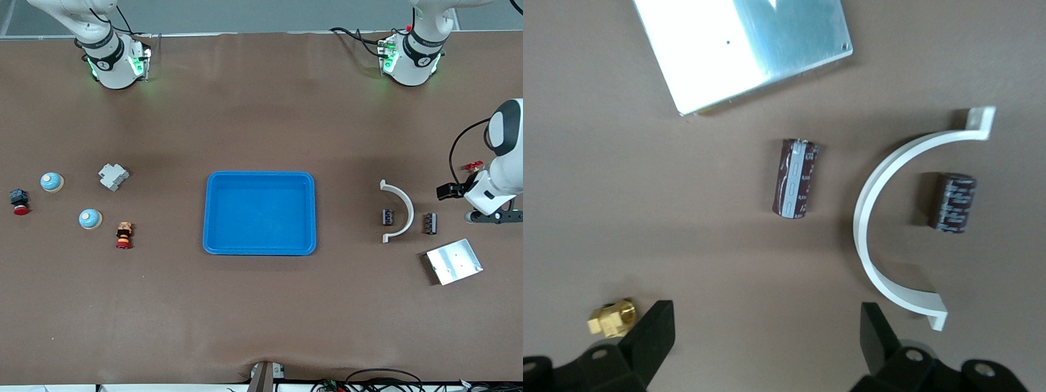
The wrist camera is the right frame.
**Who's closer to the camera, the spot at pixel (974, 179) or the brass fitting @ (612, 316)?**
The closer one is the spot at pixel (974, 179).

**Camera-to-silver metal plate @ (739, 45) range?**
Somewhere near 0.215 m.

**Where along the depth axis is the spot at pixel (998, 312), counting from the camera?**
0.311 m.

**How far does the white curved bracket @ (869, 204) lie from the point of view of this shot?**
Roughly 0.258 m.

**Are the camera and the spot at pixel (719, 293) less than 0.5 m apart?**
yes

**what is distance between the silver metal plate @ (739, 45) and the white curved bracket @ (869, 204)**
Estimated: 0.154 m.

